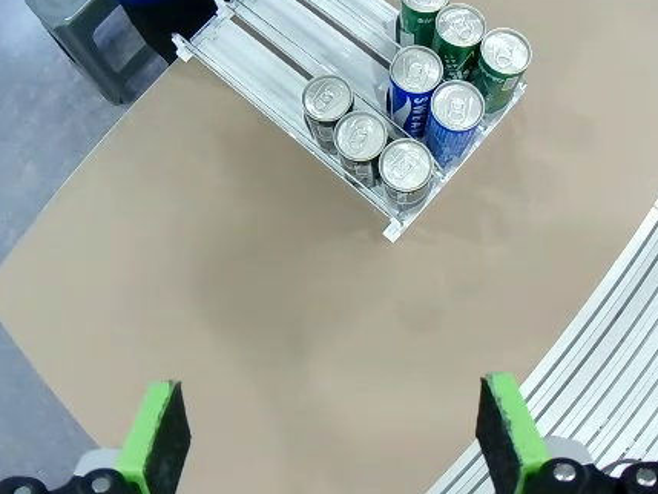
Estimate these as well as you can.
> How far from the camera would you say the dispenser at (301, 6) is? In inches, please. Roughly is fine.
27 inches
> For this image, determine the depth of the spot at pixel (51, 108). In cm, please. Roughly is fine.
168 centimeters
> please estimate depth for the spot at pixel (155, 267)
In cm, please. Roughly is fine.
65 centimeters
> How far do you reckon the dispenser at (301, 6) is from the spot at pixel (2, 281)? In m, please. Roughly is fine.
0.55 meters
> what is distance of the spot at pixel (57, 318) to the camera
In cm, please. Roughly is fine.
66 centimeters
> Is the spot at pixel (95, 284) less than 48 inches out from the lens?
yes
